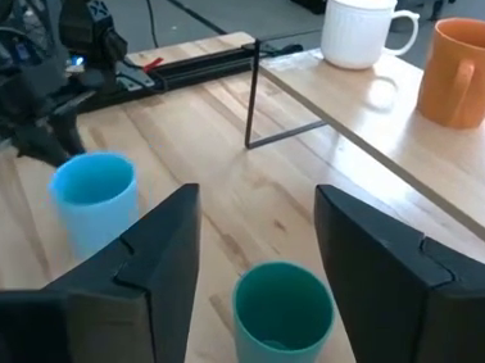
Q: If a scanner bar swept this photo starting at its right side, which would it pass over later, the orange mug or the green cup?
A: the green cup
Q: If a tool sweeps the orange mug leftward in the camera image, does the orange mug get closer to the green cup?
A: yes
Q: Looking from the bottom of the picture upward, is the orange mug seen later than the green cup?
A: yes
